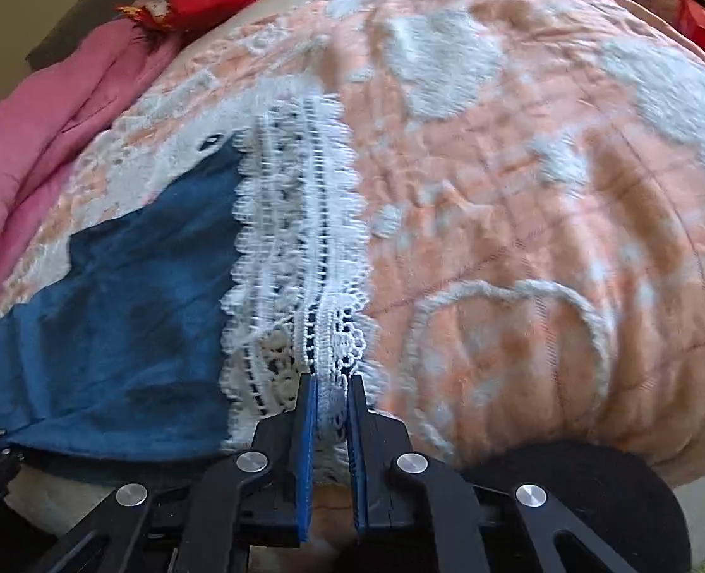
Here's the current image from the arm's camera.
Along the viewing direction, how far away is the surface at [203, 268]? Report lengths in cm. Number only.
20.8

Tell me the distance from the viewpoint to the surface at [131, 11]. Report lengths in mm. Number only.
925

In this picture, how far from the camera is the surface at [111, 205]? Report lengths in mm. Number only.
385

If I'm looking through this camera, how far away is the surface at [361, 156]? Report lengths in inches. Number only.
8.6

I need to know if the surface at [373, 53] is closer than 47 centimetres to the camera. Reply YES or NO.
YES

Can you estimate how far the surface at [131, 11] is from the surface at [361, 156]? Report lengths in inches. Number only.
53.6

